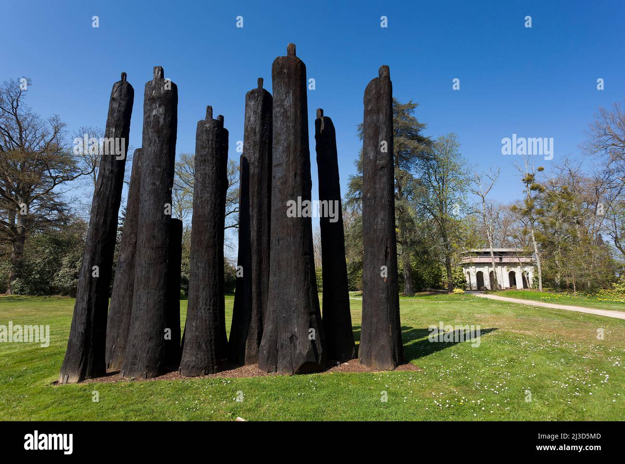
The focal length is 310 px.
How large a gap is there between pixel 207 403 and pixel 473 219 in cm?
3036

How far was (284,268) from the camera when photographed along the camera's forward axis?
6.38 metres

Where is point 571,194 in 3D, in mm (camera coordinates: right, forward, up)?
(22445, 26906, 3230)

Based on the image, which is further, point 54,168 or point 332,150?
point 54,168

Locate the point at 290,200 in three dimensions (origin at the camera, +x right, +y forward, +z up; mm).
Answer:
(-467, 6488, 658)

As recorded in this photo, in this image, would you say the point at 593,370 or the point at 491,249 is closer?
the point at 593,370

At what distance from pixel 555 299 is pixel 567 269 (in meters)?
5.39

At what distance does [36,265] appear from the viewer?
2514 cm

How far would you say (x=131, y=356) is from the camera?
5969 mm

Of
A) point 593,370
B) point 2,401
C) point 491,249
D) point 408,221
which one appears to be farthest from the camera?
point 491,249

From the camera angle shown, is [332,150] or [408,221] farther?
[408,221]

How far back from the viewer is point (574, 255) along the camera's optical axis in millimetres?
23828

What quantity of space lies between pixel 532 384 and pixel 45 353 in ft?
37.6

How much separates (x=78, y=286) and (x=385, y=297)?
6032 millimetres

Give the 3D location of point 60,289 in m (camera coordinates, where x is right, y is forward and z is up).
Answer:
(-20.53, 25.31, -4.73)

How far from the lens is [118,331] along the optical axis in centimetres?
695

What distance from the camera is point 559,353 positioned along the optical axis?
748 centimetres

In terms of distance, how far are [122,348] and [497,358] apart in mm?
8350

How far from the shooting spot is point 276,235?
6.52m

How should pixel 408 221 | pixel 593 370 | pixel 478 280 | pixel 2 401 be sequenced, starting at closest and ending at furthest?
pixel 2 401, pixel 593 370, pixel 408 221, pixel 478 280

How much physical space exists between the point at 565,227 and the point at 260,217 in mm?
29870

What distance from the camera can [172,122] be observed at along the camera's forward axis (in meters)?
6.57

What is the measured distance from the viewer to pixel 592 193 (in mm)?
26594
